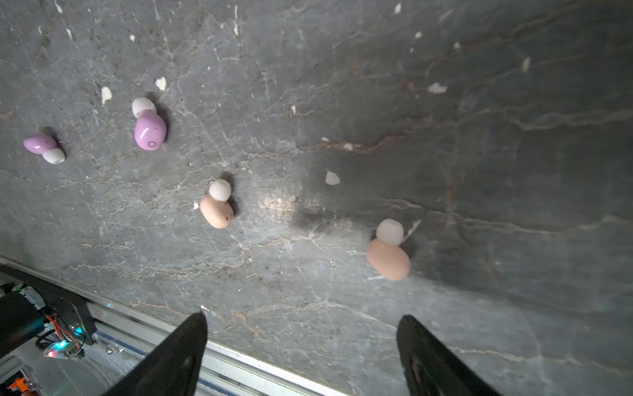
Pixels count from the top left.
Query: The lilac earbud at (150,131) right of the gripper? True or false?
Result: False.
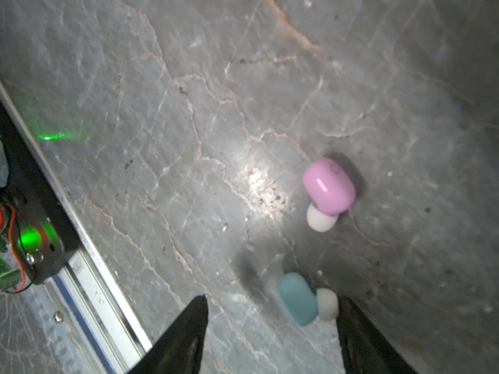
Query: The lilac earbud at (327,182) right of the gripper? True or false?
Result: True.
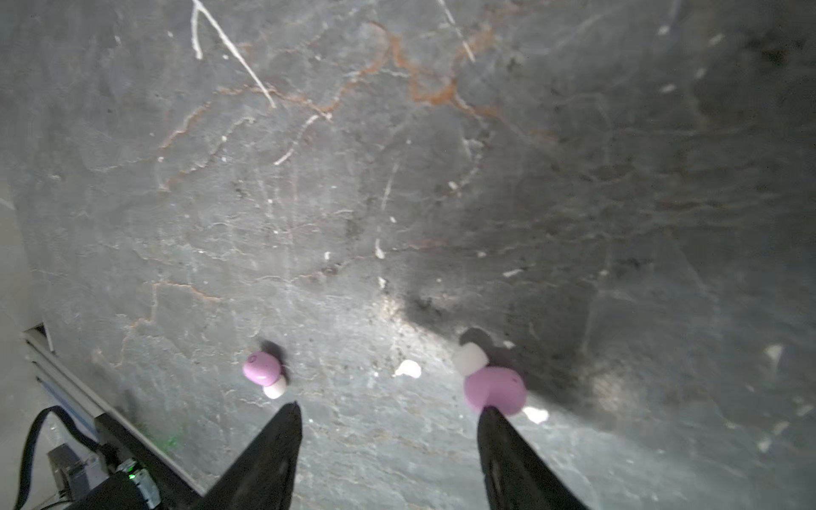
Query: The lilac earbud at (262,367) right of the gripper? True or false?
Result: False.
